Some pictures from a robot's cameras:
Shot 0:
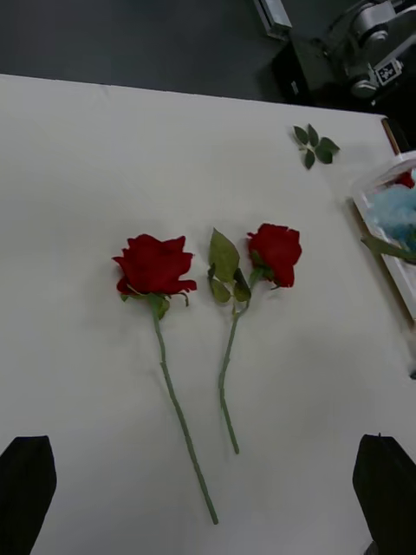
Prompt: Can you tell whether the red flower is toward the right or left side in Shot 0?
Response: right

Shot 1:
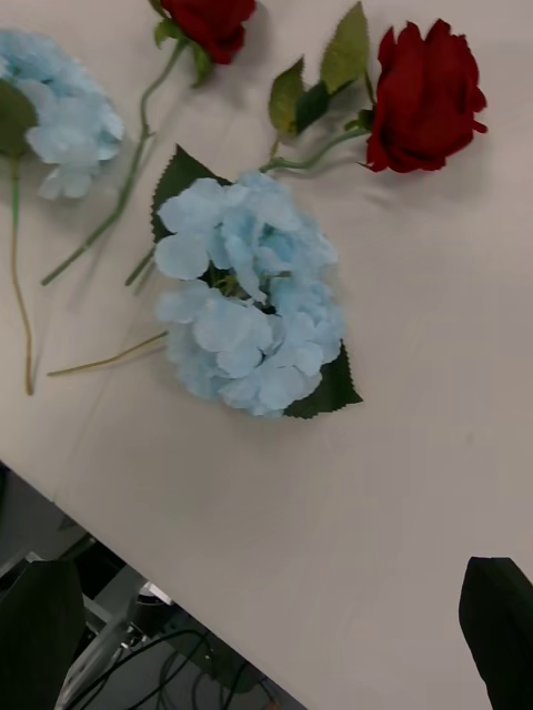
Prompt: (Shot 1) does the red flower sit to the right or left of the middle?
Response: right

